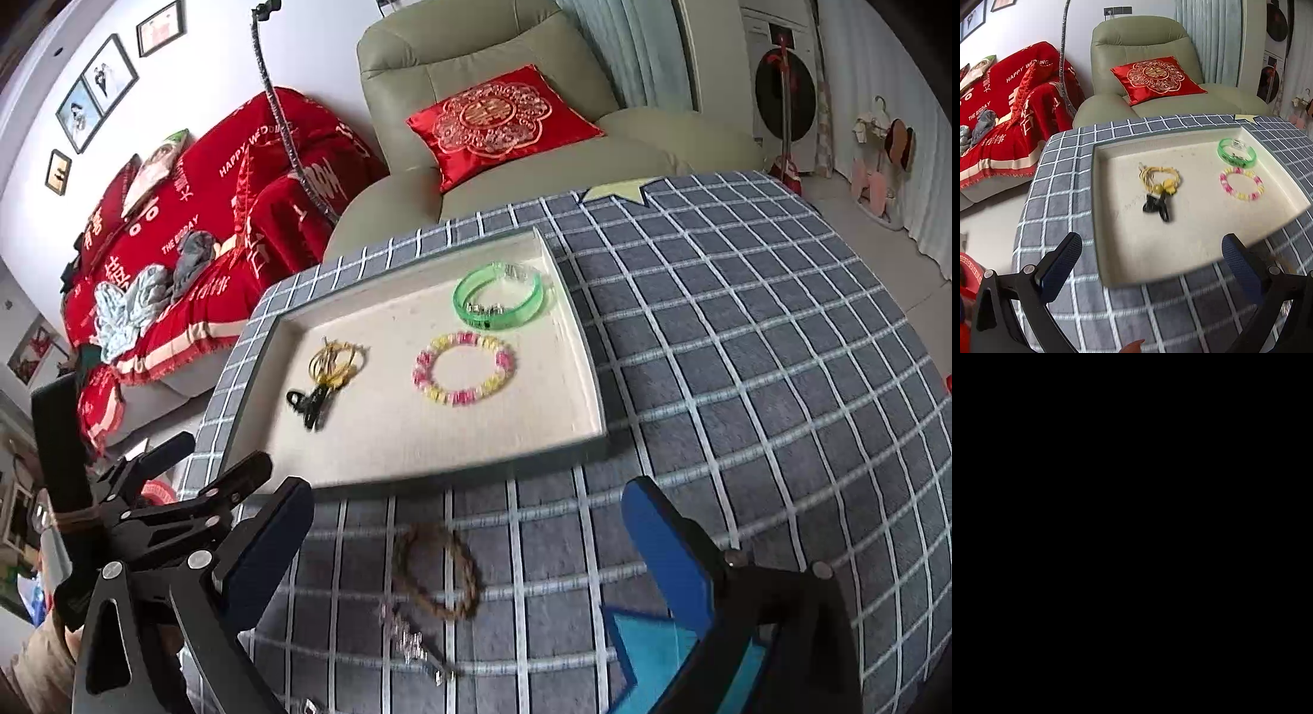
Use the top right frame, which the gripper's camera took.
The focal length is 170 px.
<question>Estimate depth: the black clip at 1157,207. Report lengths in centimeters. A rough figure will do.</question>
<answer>20 cm</answer>
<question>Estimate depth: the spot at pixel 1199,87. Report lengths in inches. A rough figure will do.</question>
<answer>31 in</answer>
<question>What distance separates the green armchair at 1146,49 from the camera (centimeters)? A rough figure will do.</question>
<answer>90 cm</answer>
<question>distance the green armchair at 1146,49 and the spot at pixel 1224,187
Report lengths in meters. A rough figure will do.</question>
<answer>1.12 m</answer>
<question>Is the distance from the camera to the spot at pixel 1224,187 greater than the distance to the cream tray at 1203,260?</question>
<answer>Yep</answer>
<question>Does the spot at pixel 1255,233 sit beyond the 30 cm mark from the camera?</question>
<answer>Nope</answer>
